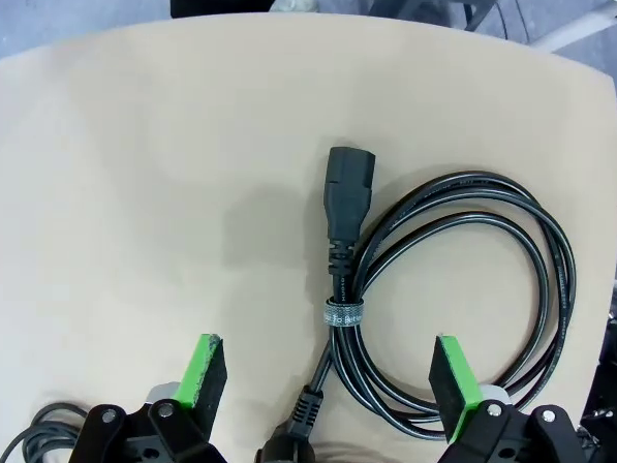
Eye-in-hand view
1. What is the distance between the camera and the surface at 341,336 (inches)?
7.2 inches
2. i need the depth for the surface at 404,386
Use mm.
204 millimeters
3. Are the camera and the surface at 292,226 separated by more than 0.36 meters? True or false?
false
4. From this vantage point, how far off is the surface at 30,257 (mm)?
187 millimeters
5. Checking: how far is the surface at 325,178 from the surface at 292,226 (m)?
0.029 meters
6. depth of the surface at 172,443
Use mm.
79 millimeters
